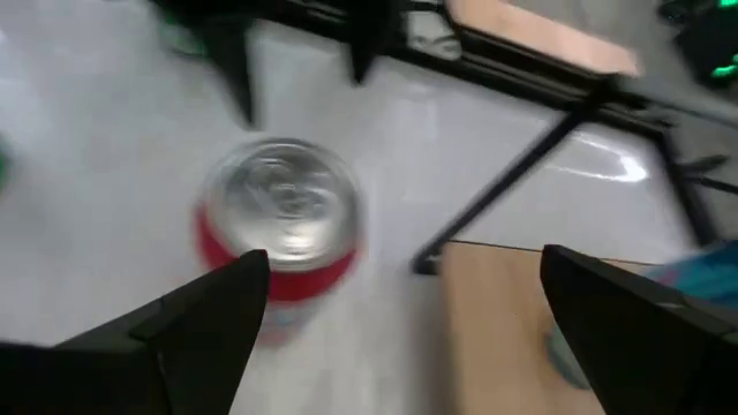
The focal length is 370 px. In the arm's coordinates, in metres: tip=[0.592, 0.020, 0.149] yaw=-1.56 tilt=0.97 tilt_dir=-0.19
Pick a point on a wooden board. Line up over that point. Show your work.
Wooden board: at (509, 382)
Going straight down, the gripper lands at: (321, 360)
Offset right in the picture ≈ 0.096 m
Offset up in the picture ≈ -0.013 m
Picture right, in the arm's axes = (cos(yaw), sin(yaw)) = (cos(-1.56), sin(-1.56)) = (0.011, -1.000)
Picture up, in the arm's axes = (-sin(yaw), cos(yaw)) = (1.000, 0.011)
Move = offset right × picture right + offset up × picture up = 0.096 × (0.011, -1.000) + (-0.013) × (1.000, 0.011) = (-0.012, -0.096) m
Target = tip + move = (0.592, 0.020) + (-0.012, -0.096) = (0.580, -0.076) m
Length of the move = √((-0.012)² + (-0.096)²) = 0.097 m
Lined up before moving (within 0.02 m)? 0.097 ≥ 0.02, so no
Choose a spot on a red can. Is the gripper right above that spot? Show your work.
Red can: at (278, 206)
Going straight down, the gripper lands at: (321, 360)
Offset right in the picture ≈ -0.039 m
Offset up in the picture ≈ 0.021 m
Picture right, in the arm's axes = (cos(yaw), sin(yaw)) = (cos(-1.56), sin(-1.56)) = (0.011, -1.000)
Picture up, in the arm's axes = (-sin(yaw), cos(yaw)) = (1.000, 0.011)
Move = offset right × picture right + offset up × picture up = -0.039 × (0.011, -1.000) + 0.021 × (1.000, 0.011) = (0.021, 0.039) m
Target = tip + move = (0.592, 0.020) + (0.021, 0.039) = (0.613, 0.059) m
Length of the move = √(0.021² + 0.039²) = 0.044 m
Lined up (within 0.02 m)? 0.044 ≥ 0.02, so no
